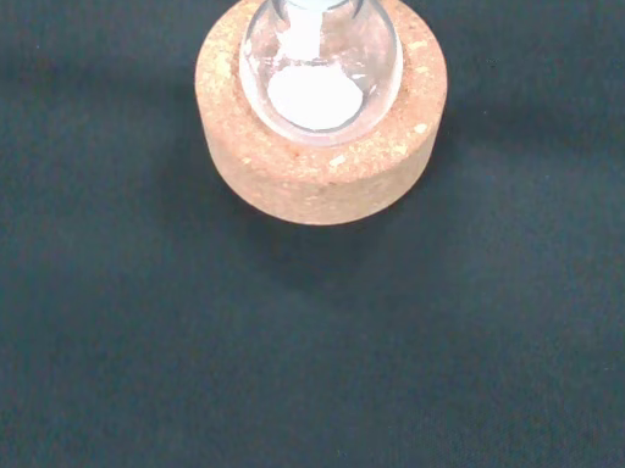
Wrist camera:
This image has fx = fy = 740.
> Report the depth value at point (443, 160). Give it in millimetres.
In camera coordinates, point (443, 160) has a depth of 253 mm.
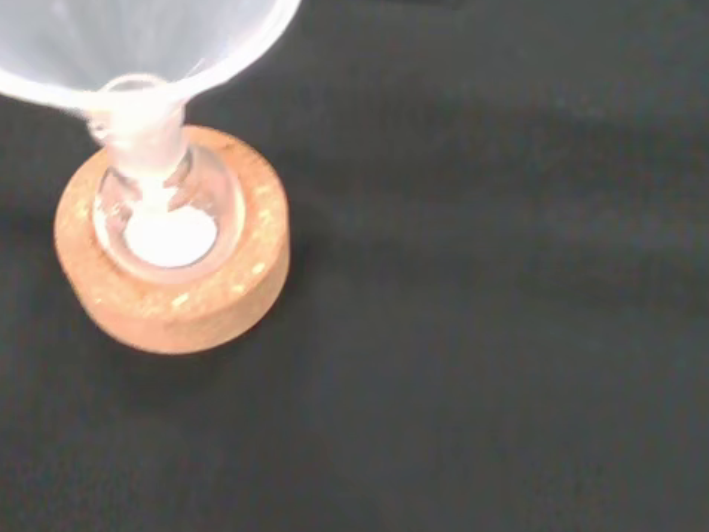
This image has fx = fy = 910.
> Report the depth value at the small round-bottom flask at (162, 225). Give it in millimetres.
In camera coordinates, the small round-bottom flask at (162, 225) has a depth of 295 mm.
